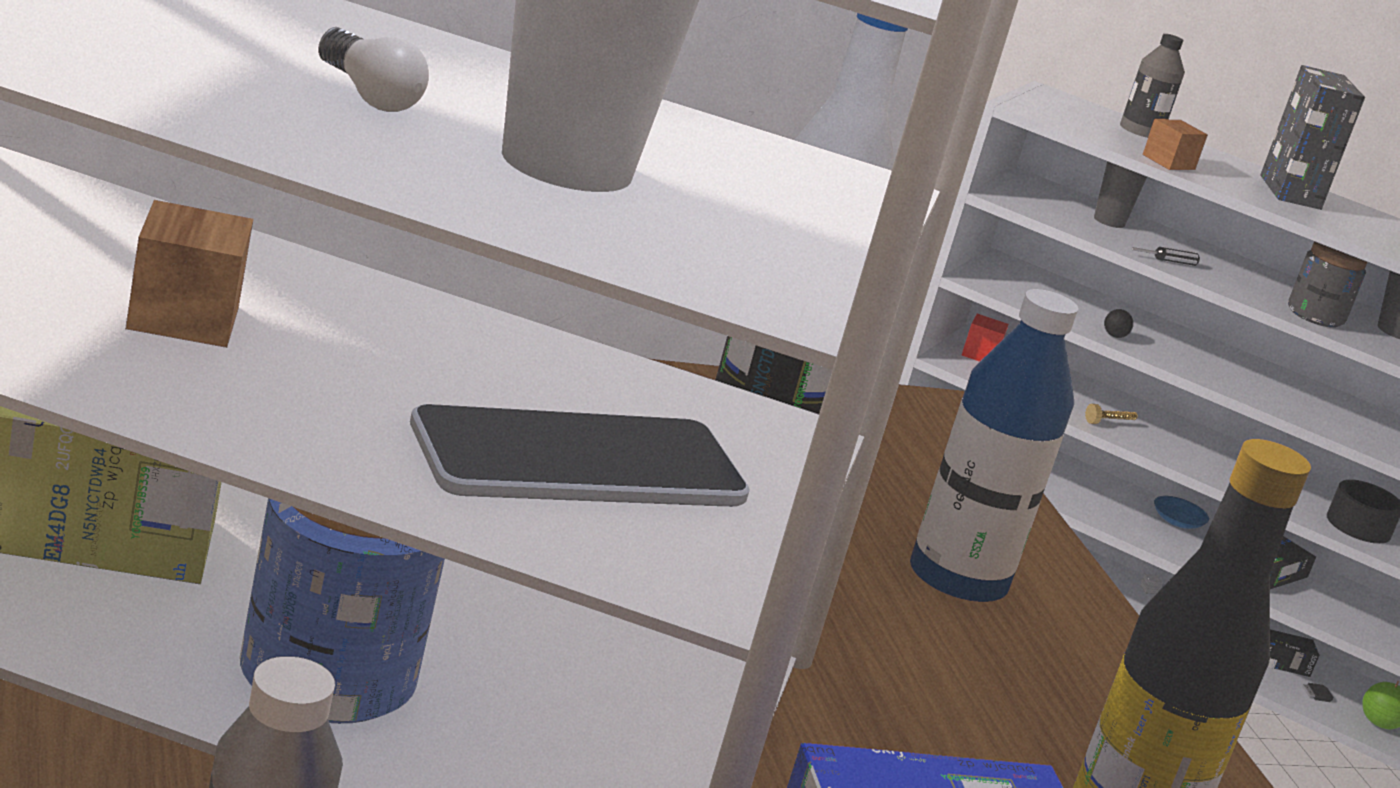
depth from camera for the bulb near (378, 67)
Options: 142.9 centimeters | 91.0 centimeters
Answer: 91.0 centimeters
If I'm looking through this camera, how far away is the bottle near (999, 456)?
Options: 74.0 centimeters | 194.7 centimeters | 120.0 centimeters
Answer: 120.0 centimeters
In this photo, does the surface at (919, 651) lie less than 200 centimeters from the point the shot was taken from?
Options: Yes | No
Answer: Yes
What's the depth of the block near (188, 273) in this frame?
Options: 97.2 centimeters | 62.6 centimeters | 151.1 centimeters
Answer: 97.2 centimeters
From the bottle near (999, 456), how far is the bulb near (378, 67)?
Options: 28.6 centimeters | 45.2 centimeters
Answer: 45.2 centimeters
